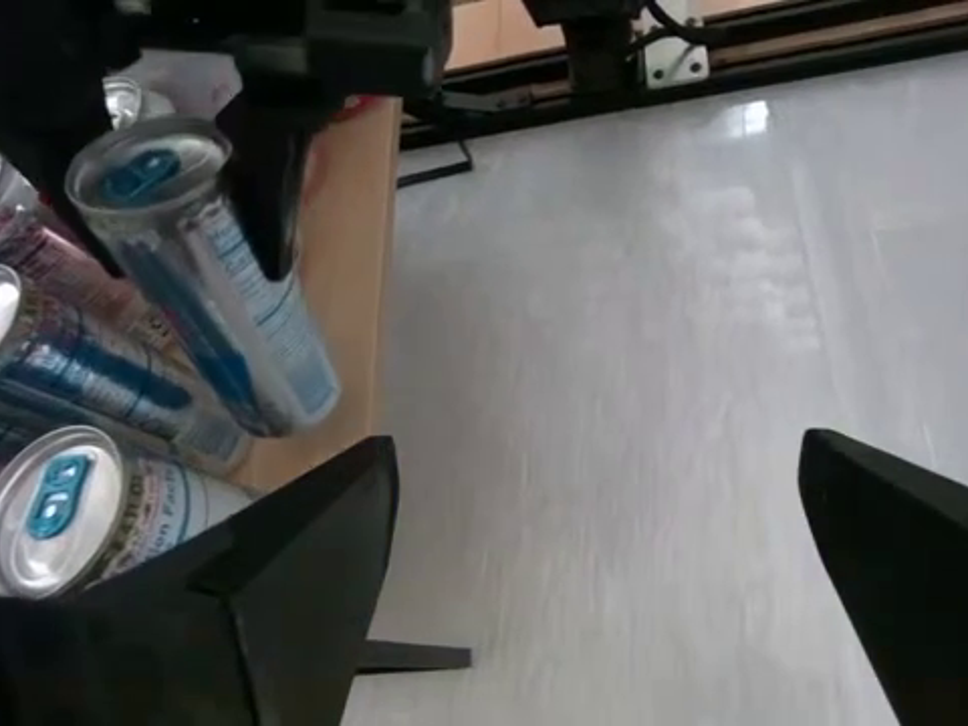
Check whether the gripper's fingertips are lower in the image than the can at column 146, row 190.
Yes.
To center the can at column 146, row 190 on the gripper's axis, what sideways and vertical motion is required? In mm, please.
133 millimeters left and 36 millimeters up.
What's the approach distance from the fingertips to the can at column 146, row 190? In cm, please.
Around 11.0 centimeters.
